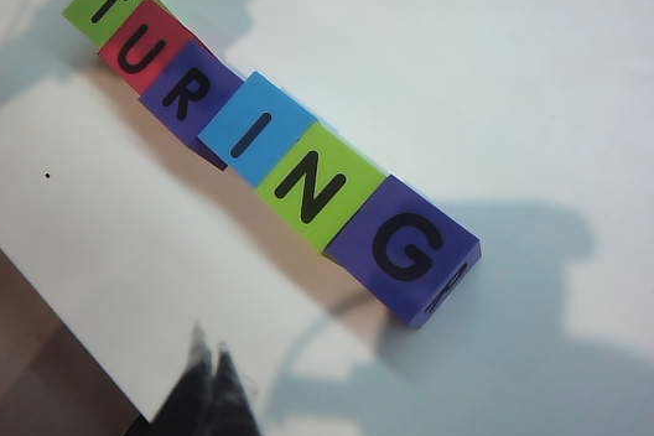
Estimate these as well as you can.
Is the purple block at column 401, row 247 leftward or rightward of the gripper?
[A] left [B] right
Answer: [B]
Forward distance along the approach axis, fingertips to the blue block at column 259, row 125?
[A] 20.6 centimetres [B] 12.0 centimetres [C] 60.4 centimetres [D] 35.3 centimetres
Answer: [A]
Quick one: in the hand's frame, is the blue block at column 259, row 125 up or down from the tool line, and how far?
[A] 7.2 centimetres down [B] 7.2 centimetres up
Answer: [A]
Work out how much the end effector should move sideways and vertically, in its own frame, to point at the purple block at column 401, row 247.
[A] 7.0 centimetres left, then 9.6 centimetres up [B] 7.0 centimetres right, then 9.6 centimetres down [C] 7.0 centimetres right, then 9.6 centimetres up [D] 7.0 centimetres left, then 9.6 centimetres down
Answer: [B]
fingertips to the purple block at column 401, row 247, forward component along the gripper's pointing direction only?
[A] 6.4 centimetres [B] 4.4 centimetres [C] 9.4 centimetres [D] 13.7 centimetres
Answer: [D]
